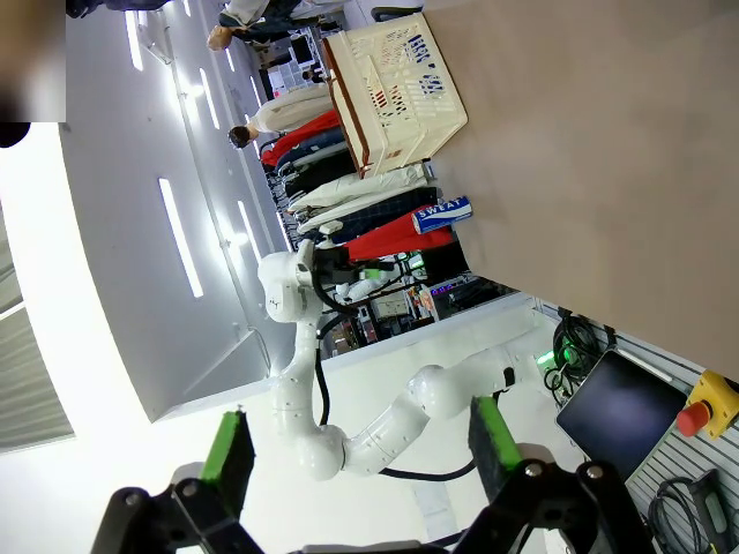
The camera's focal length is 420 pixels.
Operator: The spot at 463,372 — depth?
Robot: 96.1 centimetres
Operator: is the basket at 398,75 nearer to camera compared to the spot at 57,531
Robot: Yes
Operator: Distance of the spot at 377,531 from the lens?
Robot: 195.3 centimetres
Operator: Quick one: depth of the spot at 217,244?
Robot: 440.2 centimetres
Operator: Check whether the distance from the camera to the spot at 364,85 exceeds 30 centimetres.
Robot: Yes
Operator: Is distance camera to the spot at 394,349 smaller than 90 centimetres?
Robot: No
